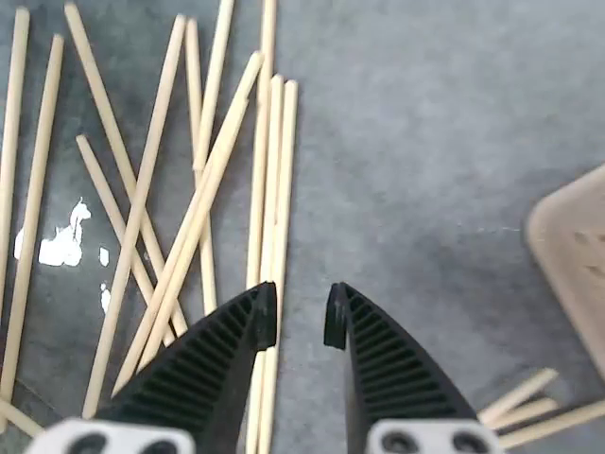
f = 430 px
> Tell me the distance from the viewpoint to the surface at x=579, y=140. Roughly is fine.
21 cm.
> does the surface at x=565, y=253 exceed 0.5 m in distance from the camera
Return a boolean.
False
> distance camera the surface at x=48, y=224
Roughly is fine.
21 cm.
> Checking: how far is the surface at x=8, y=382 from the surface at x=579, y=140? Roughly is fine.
30 cm.
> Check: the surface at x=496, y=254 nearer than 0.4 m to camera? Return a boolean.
True
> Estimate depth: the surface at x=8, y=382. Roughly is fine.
21 cm.
